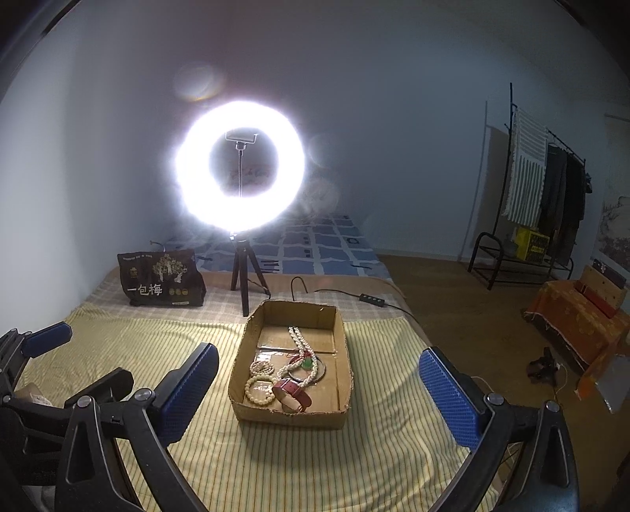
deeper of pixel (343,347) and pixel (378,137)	pixel (378,137)
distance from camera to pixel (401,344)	19 inches
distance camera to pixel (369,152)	63 inches
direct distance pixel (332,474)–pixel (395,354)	11 inches
